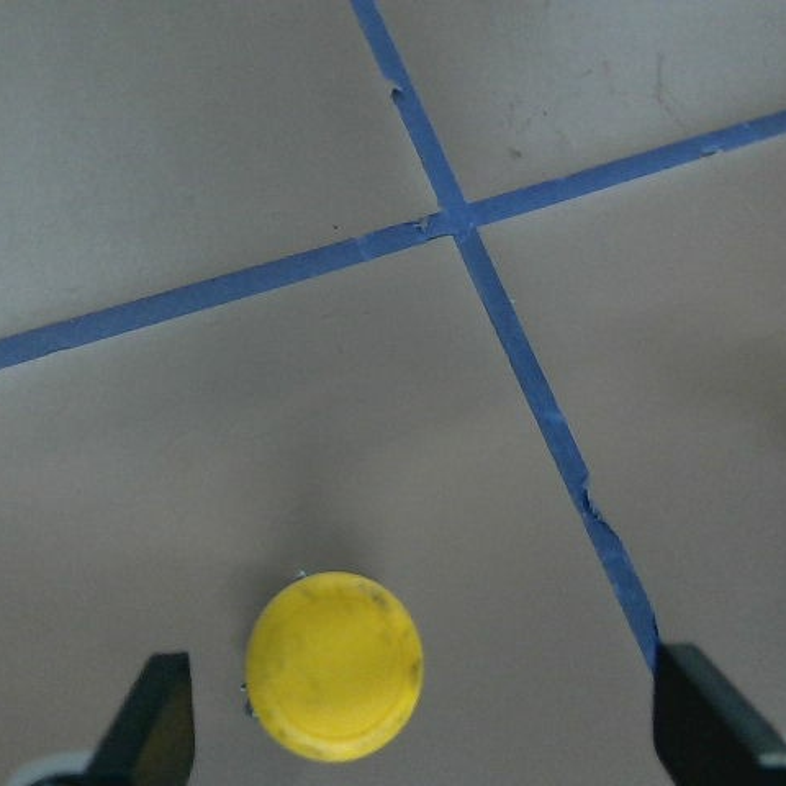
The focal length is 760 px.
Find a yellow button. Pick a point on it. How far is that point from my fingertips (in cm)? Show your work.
Where the fingertips would meet: pixel (419, 672), depth ≈ 16.0 cm
Yellow button: pixel (334, 659), depth ≈ 17.0 cm
Ahead = object depth − fingertip depth = 17.0 − 16.0 = 1.0 cm
Right of the fingertips ≈ -1.8 cm
Down from the fingertips ≈ 0.1 cm
Distance = √(ahead² + right² + down²) = √(1.0² + (-1.8)² + 0.1²) = 2.1 cm
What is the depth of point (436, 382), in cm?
26.5
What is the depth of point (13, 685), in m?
0.222
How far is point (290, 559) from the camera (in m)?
0.242
